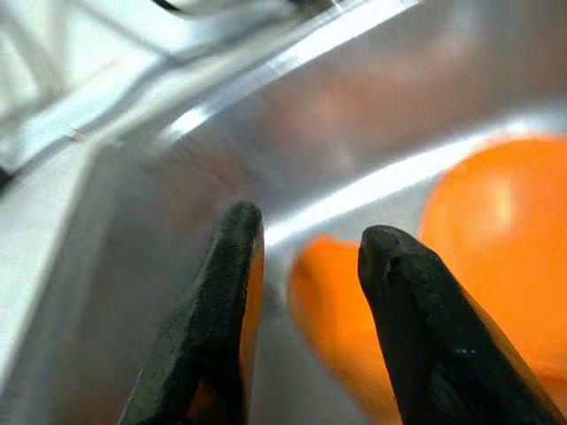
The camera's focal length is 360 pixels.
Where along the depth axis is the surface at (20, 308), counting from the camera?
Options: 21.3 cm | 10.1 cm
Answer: 21.3 cm
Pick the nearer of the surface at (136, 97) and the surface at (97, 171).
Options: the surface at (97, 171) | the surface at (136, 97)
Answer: the surface at (97, 171)
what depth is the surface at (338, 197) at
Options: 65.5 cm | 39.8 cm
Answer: 39.8 cm
